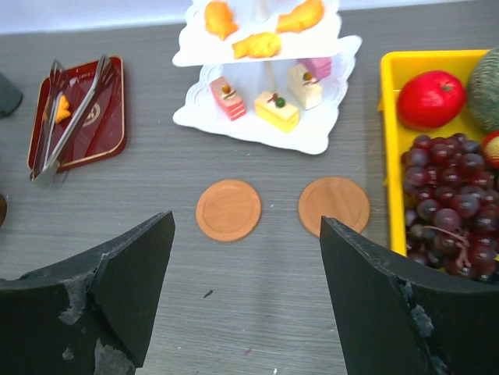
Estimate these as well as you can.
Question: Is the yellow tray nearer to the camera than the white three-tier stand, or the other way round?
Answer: yellow tray

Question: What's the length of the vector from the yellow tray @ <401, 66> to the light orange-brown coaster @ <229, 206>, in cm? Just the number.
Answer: 31.0

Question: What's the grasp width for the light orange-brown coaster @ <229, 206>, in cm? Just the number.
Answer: 8.8

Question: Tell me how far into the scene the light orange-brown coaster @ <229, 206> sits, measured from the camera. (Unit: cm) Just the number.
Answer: 41.4

